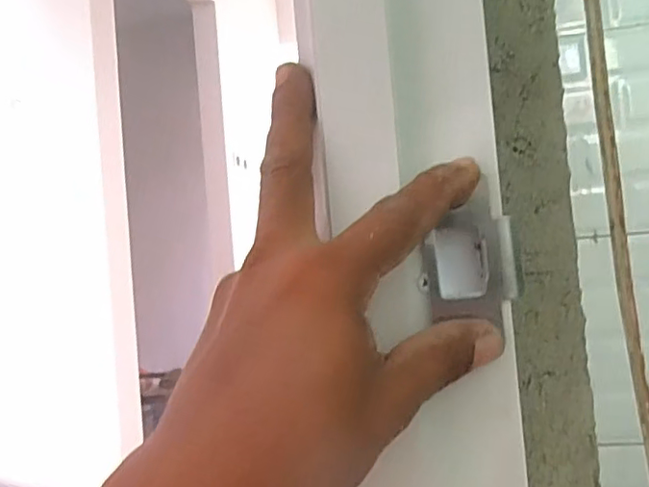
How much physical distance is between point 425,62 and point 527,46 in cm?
7.0

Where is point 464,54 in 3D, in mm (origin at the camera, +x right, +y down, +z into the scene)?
(58, -78, 240)

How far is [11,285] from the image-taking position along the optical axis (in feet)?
6.902

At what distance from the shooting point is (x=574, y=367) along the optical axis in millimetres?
269

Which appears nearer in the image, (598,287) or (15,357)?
(598,287)

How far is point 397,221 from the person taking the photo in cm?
20.2

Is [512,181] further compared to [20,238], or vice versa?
[20,238]

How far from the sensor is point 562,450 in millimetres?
269

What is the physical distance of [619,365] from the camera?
0.720 metres

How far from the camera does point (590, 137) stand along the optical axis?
2.338 feet

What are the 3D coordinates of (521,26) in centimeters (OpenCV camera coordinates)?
(9.4, -10.3, 27.7)

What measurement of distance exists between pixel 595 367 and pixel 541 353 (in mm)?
522

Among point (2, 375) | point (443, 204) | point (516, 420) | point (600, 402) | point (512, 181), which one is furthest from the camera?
point (2, 375)

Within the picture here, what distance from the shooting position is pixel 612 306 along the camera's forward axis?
71.9 cm

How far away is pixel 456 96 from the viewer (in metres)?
0.240

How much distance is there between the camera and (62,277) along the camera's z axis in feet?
7.287

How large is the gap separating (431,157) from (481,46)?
5.2cm

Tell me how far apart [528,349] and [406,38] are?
0.152 m

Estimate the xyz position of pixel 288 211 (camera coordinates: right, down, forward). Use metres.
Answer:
(-0.013, -0.012, 0.216)

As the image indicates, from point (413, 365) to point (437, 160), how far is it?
8.3 centimetres

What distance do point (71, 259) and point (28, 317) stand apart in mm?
257

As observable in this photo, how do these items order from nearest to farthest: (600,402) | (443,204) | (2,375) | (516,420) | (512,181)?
1. (443,204)
2. (516,420)
3. (512,181)
4. (600,402)
5. (2,375)

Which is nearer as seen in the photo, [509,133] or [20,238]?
[509,133]
